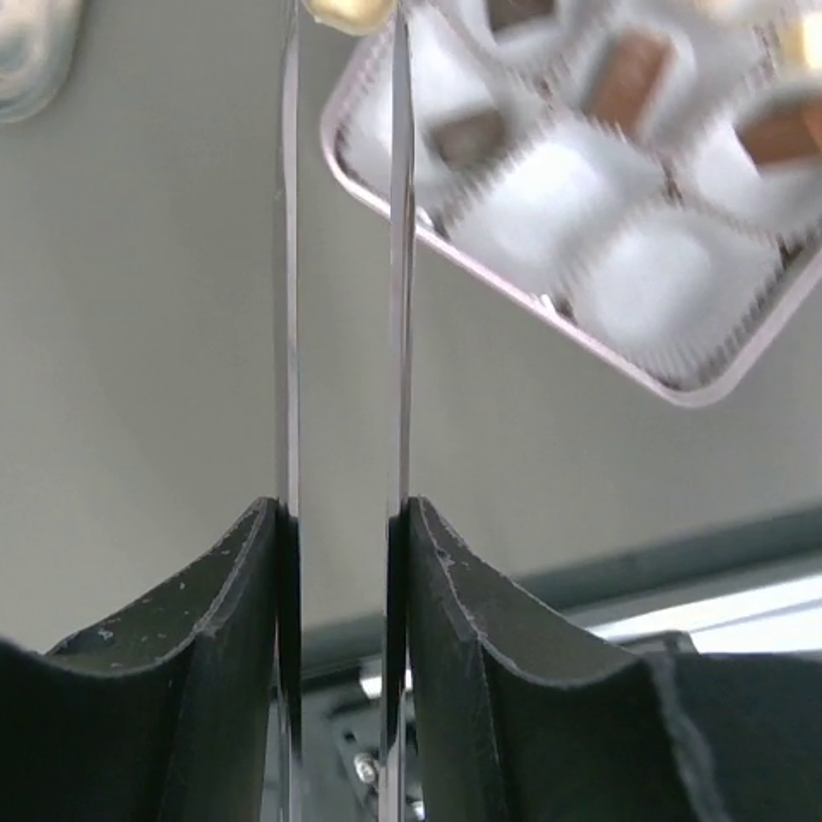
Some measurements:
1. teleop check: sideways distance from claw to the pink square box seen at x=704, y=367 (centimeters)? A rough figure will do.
I'd say 14 centimeters right.
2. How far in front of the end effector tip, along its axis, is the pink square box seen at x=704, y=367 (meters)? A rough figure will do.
0.11 meters forward.
